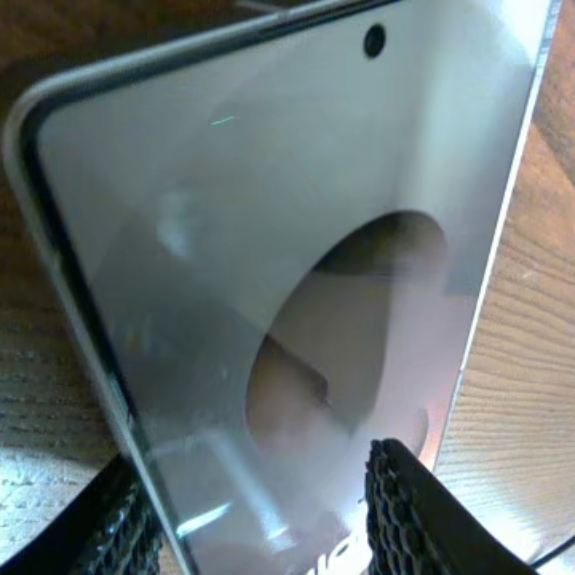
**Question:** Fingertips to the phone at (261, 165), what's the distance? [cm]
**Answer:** 5.8 centimeters in a straight line.

